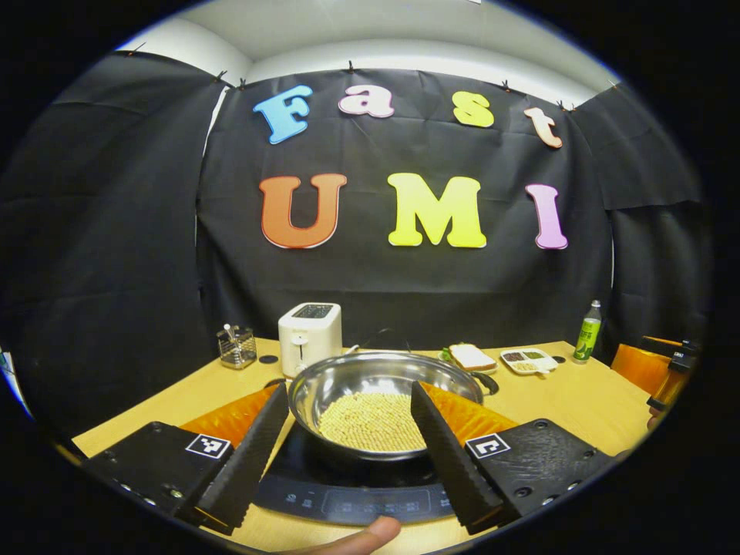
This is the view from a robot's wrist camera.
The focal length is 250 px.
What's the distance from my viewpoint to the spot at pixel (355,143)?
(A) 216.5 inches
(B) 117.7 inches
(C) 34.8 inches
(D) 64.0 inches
C
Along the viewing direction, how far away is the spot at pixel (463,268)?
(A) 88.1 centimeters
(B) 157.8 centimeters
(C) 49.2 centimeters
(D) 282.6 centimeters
A
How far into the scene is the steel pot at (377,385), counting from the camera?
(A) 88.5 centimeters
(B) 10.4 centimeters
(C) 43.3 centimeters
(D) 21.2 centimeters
C
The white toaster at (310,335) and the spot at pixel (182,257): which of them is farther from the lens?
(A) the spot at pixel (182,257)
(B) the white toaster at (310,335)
A
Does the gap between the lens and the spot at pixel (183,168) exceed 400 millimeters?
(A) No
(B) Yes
B
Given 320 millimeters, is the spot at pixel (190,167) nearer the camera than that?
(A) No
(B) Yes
A
